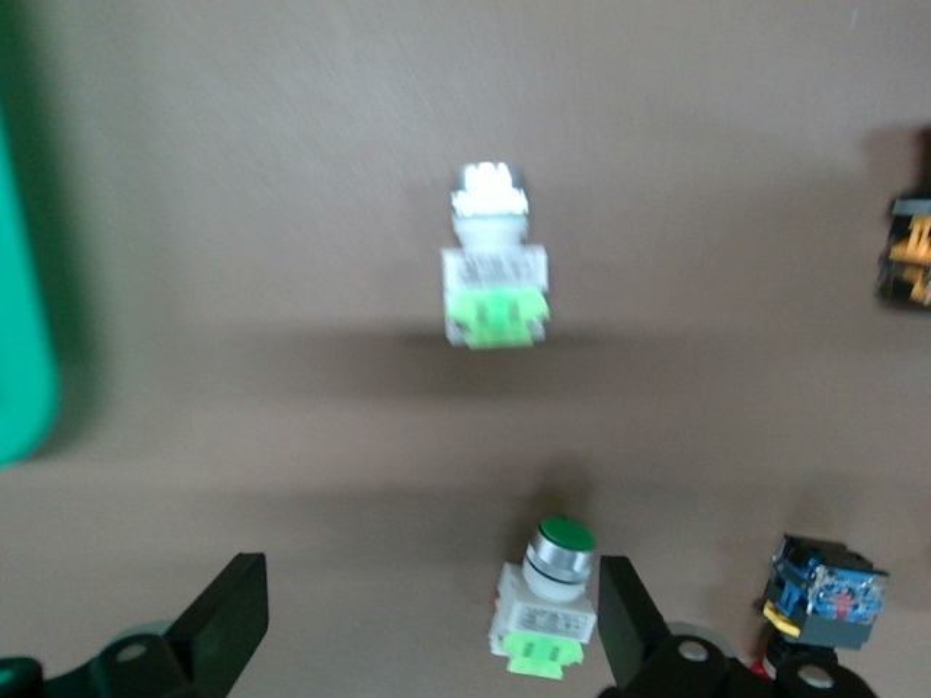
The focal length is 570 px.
(1) Does the hand have to go higher or lower in its camera image to point at the green tray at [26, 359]?
Options: down | up
Solution: up
(2) Would the green tray remain out ahead of the end effector after it moves 60 mm forward?
Options: Yes | No
Solution: No
(3) How far do the fingertips need to slide left or right to match up with the green tray?
Options: 139 mm left | 139 mm right
Solution: 139 mm left
